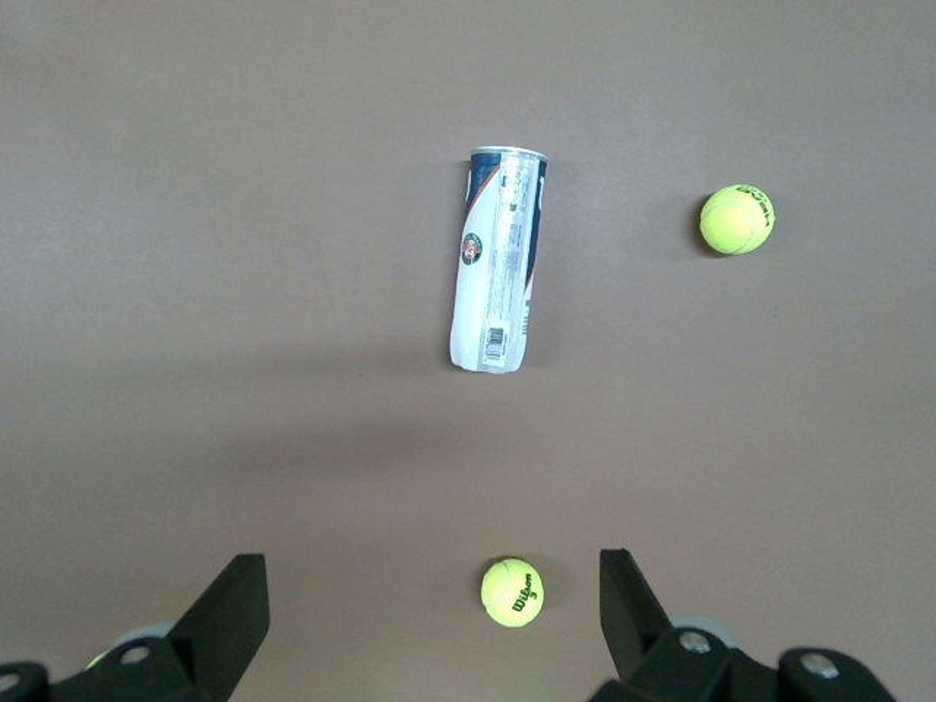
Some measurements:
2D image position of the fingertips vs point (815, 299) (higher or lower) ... lower
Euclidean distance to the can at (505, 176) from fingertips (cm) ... 41
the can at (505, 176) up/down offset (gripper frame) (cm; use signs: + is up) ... 18
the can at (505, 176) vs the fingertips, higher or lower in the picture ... higher
